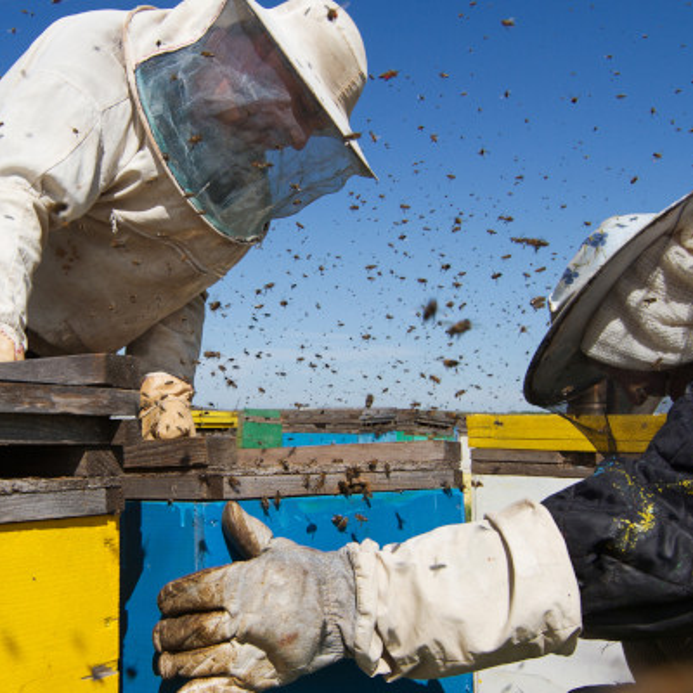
The nearer to the camera, of the yellow hive box seen at column 563, row 432 and the wide-brim bee hat seen at column 607, row 272, is the wide-brim bee hat.
The white bee hat seen at column 641, row 290 lies at roughly 4.0 feet from the camera.
